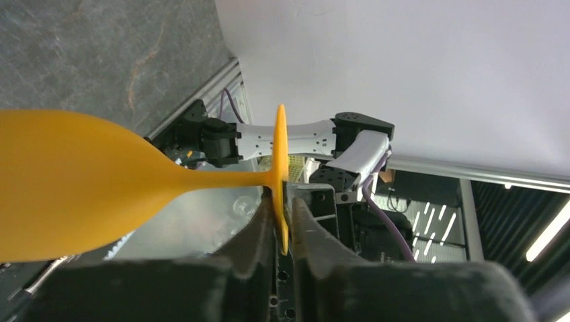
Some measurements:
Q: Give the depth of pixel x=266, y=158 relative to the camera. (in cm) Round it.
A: Roughly 102 centimeters
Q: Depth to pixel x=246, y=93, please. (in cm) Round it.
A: Roughly 88 centimeters
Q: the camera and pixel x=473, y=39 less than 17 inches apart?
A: Nope
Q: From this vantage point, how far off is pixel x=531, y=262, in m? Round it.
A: Roughly 2.94 meters
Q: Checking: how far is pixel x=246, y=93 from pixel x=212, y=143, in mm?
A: Roughly 370 millimeters
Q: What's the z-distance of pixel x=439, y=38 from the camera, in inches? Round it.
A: Roughly 25 inches
